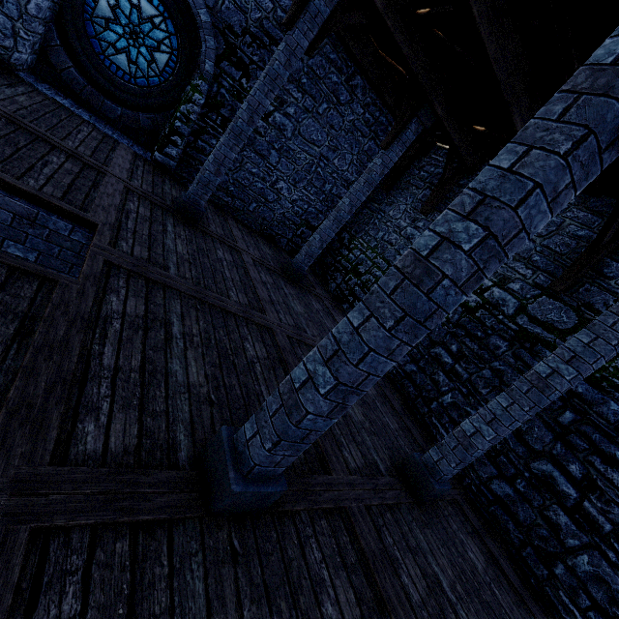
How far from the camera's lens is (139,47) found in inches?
309

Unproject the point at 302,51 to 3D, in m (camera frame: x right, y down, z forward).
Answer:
(-0.14, -4.91, 5.89)

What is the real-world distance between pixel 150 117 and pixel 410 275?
32.0ft

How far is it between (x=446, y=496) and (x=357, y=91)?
1042cm

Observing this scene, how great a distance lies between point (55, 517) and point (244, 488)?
3.55ft

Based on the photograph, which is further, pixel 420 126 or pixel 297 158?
pixel 297 158

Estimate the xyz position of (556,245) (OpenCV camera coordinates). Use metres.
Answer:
(5.34, -1.39, 6.69)

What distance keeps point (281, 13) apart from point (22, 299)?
886cm

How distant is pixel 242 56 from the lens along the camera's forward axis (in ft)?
25.5

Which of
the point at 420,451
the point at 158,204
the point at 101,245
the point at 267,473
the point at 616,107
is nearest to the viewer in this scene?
the point at 616,107

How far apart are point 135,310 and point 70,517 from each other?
86.1 inches

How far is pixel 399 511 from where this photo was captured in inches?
155

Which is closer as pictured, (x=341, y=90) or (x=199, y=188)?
(x=199, y=188)

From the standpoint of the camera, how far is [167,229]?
581 centimetres

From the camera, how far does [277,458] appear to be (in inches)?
90.3

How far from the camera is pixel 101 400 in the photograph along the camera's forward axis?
8.00 feet

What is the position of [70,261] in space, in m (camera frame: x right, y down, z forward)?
(-3.40, -0.68, 4.40)

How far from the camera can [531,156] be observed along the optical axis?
1.61 meters

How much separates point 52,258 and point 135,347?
2449mm

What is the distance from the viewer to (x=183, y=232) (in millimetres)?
6211

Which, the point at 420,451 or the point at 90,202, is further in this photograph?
the point at 420,451

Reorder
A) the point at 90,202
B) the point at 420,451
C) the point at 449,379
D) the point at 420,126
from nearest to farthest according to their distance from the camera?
the point at 90,202, the point at 420,451, the point at 449,379, the point at 420,126

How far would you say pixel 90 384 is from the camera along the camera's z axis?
8.15ft
